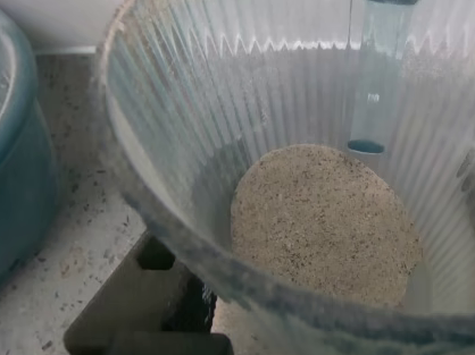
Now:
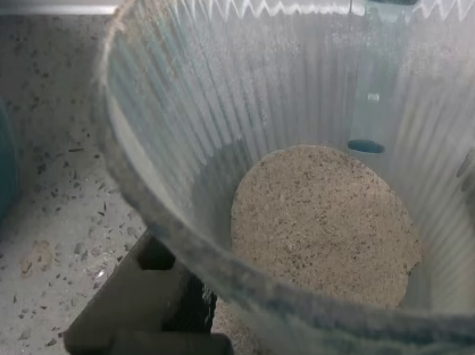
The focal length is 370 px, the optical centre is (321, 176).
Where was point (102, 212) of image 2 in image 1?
[126, 223]
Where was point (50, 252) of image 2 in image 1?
[84, 256]
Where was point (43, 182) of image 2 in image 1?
[76, 198]
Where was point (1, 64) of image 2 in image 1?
[39, 98]
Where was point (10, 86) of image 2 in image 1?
[47, 117]
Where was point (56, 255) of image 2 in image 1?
[88, 259]
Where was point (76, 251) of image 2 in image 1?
[105, 255]
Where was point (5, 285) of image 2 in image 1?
[48, 283]
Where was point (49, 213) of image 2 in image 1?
[82, 224]
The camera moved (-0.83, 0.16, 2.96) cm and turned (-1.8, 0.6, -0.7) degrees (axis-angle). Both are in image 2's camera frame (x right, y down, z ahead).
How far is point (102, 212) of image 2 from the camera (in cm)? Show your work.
In image 1: (126, 223)
Lens distortion: small
Corrected for the turn = (126, 223) rotated by (1.8, -0.6, 0.7) degrees = (121, 209)
Disparity in x = 121 - 102 = 19 px
Pixels from centre = 121 - 321 = -200 px
Depth = (focal length · move right - pixels from centre · move ahead) / disparity = (370 · (-0.83) - (-200) · 2.96) / 19 = (-307.1 - (-592)) / 19 = 284.9 / 19 = 15.0 cm
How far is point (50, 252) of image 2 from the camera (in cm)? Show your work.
In image 1: (84, 256)
Lens distortion: small
Corrected for the turn = (84, 256) rotated by (1.8, -0.6, 0.7) degrees = (79, 241)
Disparity in x = 79 - 50 = 29 px
Pixels from centre = 79 - 321 = -242 px
Depth = (focal length · move right - pixels from centre · move ahead) / disparity = (370 · (-0.83) - (-242) · 2.96) / 29 = (-307.1 - (-716.32)) / 29 = 409.22 / 29 = 14.1 cm
